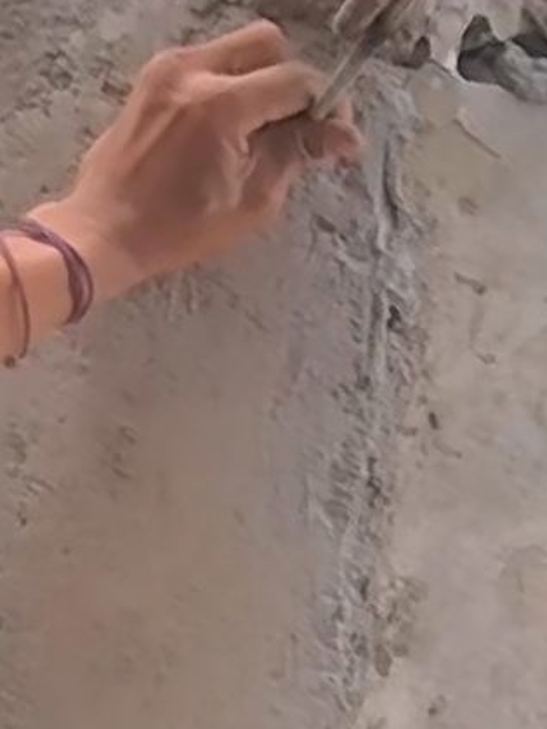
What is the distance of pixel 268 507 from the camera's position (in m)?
0.49

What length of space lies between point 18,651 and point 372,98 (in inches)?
12.16

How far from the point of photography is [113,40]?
0.50 m

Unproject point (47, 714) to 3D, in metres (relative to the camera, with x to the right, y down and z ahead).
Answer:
(-0.106, 0.165, 0.480)

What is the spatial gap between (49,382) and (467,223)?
224 millimetres

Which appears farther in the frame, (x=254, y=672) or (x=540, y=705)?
(x=540, y=705)

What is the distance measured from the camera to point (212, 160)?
0.43 meters

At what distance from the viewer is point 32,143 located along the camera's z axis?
49.0 centimetres

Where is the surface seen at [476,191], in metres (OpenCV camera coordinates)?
(0.101, -0.086, 0.545)

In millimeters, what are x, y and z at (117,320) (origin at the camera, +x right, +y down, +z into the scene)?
(-73, -20, 490)

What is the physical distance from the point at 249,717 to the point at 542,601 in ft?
0.58

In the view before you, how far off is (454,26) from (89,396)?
25.6cm

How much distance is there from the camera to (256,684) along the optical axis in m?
0.49

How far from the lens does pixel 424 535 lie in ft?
1.73

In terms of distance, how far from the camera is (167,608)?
48.9cm

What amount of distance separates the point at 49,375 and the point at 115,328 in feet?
0.12

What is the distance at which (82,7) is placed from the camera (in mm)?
495

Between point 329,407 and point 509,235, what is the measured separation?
5.32 inches

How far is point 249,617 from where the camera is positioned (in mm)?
491

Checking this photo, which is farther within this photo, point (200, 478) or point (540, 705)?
point (540, 705)
